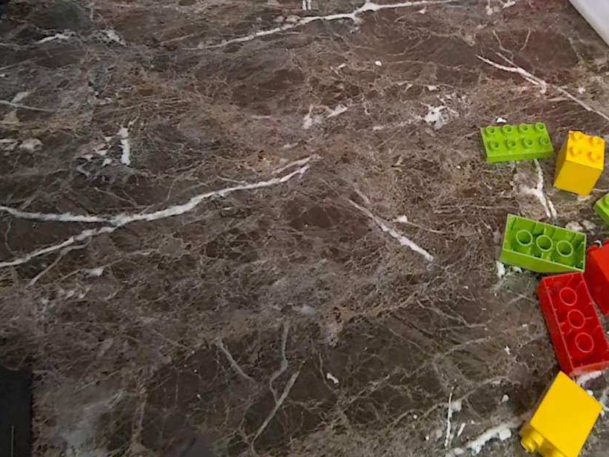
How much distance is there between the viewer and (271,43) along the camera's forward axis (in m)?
0.516

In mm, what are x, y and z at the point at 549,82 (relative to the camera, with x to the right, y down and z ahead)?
(246, -138, 451)

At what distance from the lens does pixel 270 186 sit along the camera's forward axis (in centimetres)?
43.2

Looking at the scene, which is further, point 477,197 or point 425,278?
point 477,197

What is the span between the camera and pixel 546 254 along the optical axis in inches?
13.86

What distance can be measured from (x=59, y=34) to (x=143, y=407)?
0.356 meters

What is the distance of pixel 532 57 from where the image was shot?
1.548 feet

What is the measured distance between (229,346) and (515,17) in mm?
426

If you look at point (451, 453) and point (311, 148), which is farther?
point (311, 148)

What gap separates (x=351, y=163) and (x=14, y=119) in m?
0.281

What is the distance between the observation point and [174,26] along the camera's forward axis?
0.539 metres

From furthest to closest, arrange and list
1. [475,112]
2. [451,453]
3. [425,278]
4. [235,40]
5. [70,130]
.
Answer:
[235,40] → [70,130] → [475,112] → [425,278] → [451,453]

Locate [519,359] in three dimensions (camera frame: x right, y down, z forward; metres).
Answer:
(0.152, 0.088, 0.336)

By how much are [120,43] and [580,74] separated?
1.504 feet

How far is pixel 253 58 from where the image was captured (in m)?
0.507

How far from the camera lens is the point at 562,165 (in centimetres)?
37.4

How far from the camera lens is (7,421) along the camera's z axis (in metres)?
0.345

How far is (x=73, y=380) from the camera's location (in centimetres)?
37.8

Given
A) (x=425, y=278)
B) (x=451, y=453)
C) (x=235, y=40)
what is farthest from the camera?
(x=235, y=40)

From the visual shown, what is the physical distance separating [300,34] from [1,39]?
26.8 cm

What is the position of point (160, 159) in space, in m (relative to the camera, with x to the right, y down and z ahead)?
(-0.111, -0.056, 0.458)

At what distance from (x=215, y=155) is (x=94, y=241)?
0.103 metres

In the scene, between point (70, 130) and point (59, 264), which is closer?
point (59, 264)
